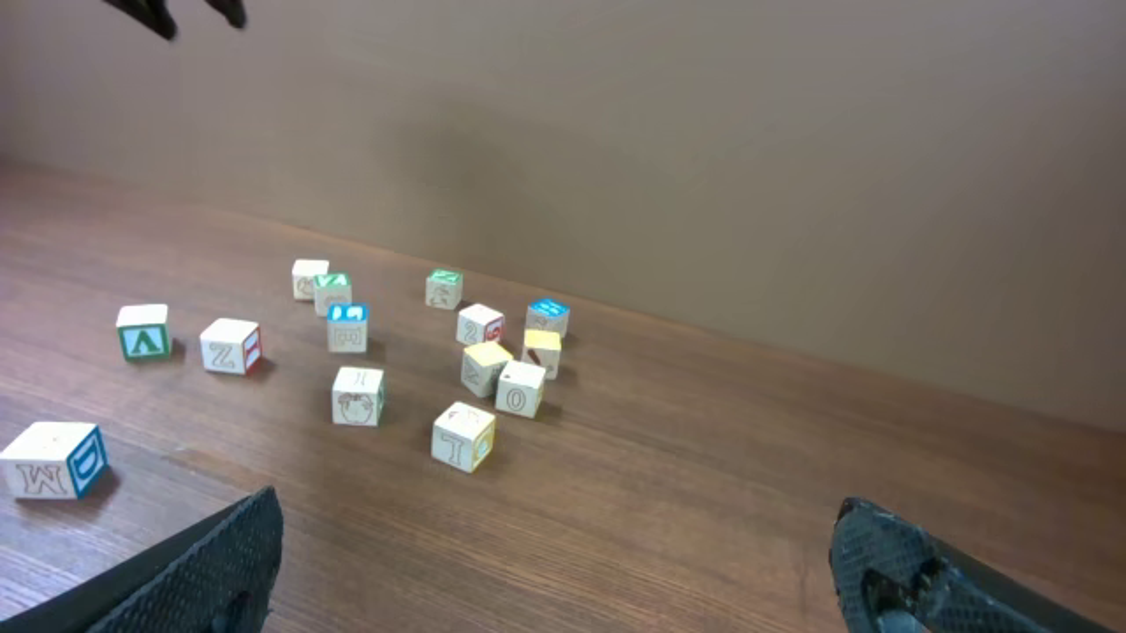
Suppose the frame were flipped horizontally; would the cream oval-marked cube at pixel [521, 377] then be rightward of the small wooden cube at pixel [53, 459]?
no
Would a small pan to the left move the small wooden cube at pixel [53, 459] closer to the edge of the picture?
no
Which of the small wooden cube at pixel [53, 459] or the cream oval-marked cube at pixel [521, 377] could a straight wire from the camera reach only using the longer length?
the cream oval-marked cube
